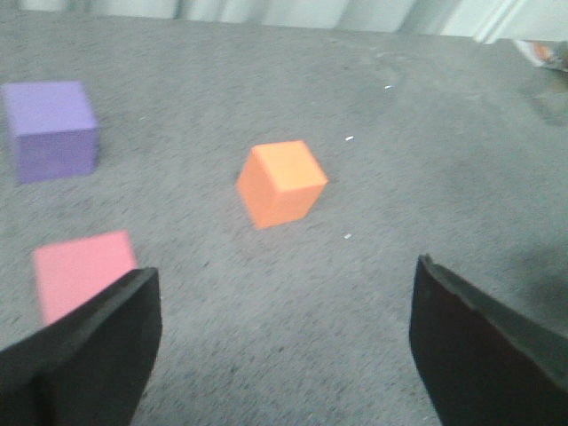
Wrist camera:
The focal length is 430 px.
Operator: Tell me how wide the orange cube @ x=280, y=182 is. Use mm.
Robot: roughly 86 mm
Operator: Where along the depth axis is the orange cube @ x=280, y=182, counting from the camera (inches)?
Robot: About 16.1 in.
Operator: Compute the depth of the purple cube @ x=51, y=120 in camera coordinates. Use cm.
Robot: About 36.3 cm from the camera.
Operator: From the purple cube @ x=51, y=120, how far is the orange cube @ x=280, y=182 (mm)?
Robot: Around 201 mm, point to point.
